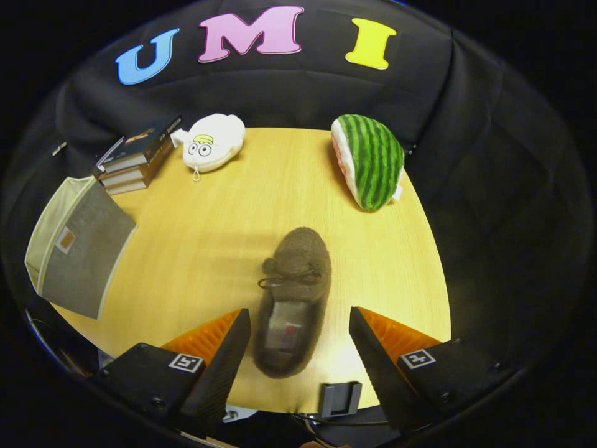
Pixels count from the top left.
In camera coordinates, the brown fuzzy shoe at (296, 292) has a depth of 22.2 centimetres.
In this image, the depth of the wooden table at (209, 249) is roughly 33.0 centimetres.
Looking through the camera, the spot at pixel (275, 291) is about 22.3 centimetres away.
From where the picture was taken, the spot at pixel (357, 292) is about 29.0 centimetres away.
